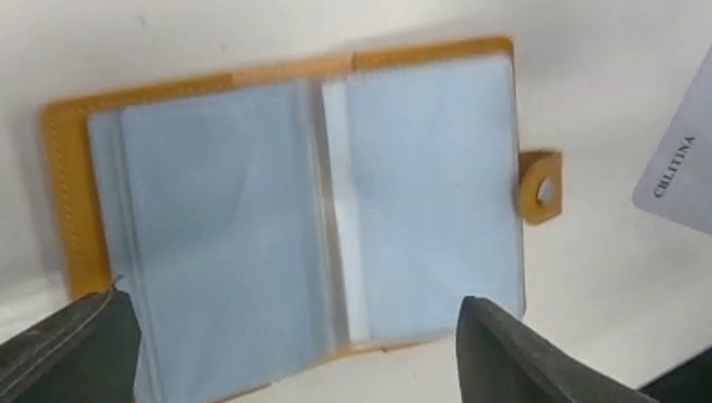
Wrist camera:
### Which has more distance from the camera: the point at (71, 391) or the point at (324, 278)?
point at (324, 278)

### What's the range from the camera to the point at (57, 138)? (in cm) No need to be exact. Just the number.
21

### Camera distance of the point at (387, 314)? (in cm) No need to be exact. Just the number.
27

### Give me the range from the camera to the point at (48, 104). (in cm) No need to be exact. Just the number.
21

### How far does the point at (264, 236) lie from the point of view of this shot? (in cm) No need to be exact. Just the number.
24

